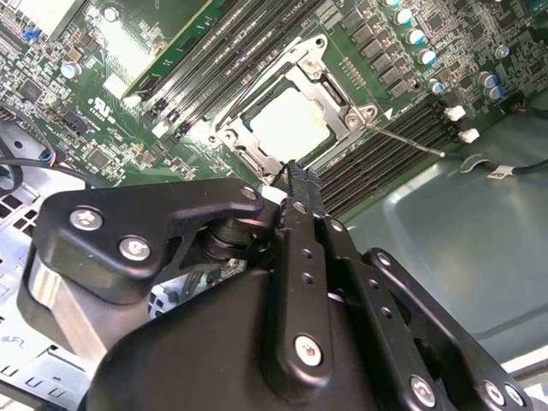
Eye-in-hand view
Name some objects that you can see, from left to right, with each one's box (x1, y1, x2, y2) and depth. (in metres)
- green computer motherboard: [0, 0, 548, 216]; 0.188 m
- black cable: [0, 158, 104, 188]; 0.248 m
- black cable: [0, 101, 56, 154]; 0.231 m
- cylindrical capacitor: [60, 62, 82, 80]; 0.209 m
- black memory slot: [173, 0, 295, 114]; 0.198 m
- black memory slot: [320, 99, 457, 217]; 0.249 m
- cylindrical capacitor: [394, 9, 413, 26]; 0.190 m
- cylindrical capacitor: [406, 29, 426, 45]; 0.195 m
- cylindrical capacitor: [418, 50, 437, 65]; 0.200 m
- cylindrical capacitor: [428, 79, 444, 95]; 0.209 m
- cylindrical capacitor: [478, 72, 499, 89]; 0.208 m
- cylindrical capacitor: [484, 86, 505, 100]; 0.211 m
- black cable: [512, 159, 548, 176]; 0.185 m
- black cable: [524, 107, 548, 120]; 0.200 m

